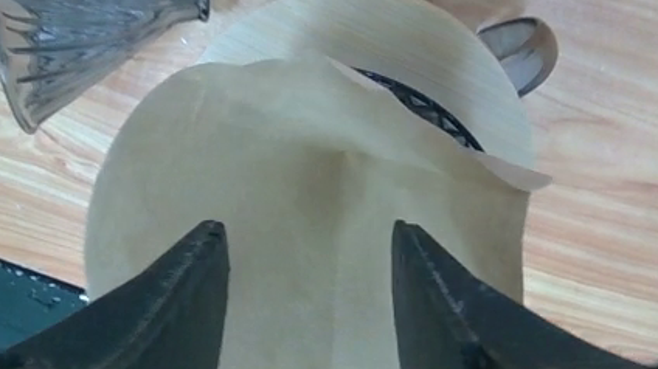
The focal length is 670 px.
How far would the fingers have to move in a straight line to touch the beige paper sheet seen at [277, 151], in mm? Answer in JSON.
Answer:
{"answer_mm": 27}
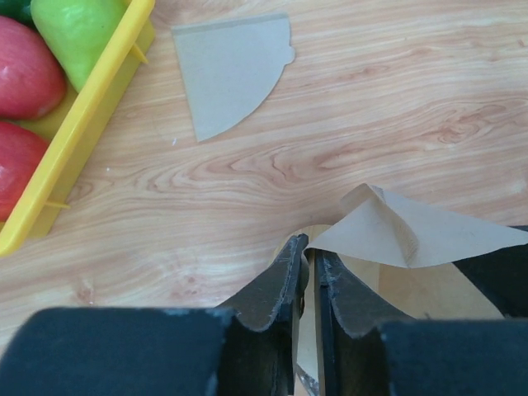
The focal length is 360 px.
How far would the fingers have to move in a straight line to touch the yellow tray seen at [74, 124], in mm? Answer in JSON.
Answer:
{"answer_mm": 226}
